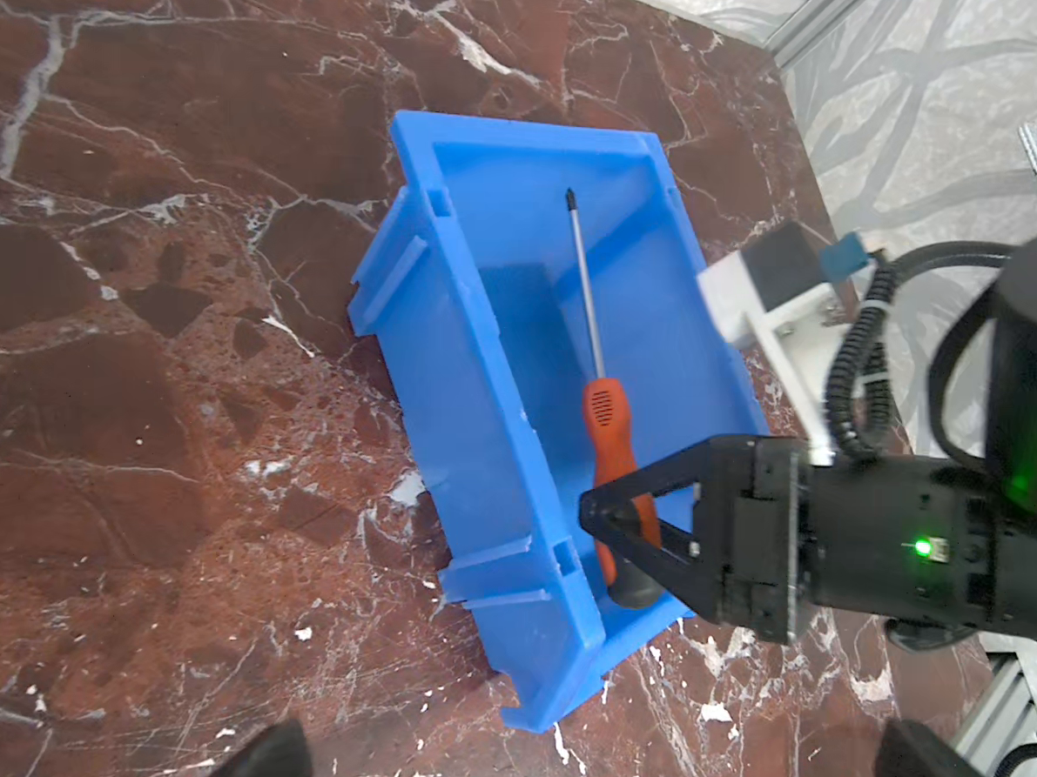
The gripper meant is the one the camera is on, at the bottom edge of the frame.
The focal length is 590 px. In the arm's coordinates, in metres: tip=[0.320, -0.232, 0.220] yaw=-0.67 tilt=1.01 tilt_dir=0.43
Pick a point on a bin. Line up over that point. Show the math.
Bin: pixel (476, 339)
Going straight down, the gripper lands at: (299, 711)
Gap right in the picture ≈ 0.017 m
Gap up in the picture ≈ 0.122 m
Picture right, in the arm's axes = (cos(yaw), sin(yaw)) = (cos(-0.67), sin(-0.67)) = (0.784, -0.621)
Picture up, in the arm's axes = (-sin(yaw), cos(yaw)) = (0.621, 0.784)
Move = gap right * picture right + gap up * picture up = 0.017 * (0.784, -0.621) + 0.122 * (0.621, 0.784) = (0.089, 0.085) m
New position = tip + move = (0.320, -0.232) + (0.089, 0.085) = (0.409, -0.147) m
Distance to move = sqrt(0.089^2 + 0.085^2) = 0.123 m
Lined up already (within 0.02 m)? 0.123 >= 0.02, so no
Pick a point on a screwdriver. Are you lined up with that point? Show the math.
Screwdriver: pixel (597, 409)
Going straight down, the gripper lands at: (299, 711)
Gap right in the picture ≈ 0.093 m
Gap up in the picture ≈ 0.124 m
Picture right, in the arm's axes = (cos(yaw), sin(yaw)) = (cos(-0.67), sin(-0.67)) = (0.784, -0.621)
Picture up, in the arm's axes = (-sin(yaw), cos(yaw)) = (0.621, 0.784)
Move = gap right * picture right + gap up * picture up = 0.093 * (0.784, -0.621) + 0.124 * (0.621, 0.784) = (0.150, 0.039) m
New position = tip + move = (0.320, -0.232) + (0.150, 0.039) = (0.470, -0.193) m
Distance to move = sqrt(0.150^2 + 0.039^2) = 0.155 m
Lined up (within 0.02 m)? 0.155 >= 0.02, so no
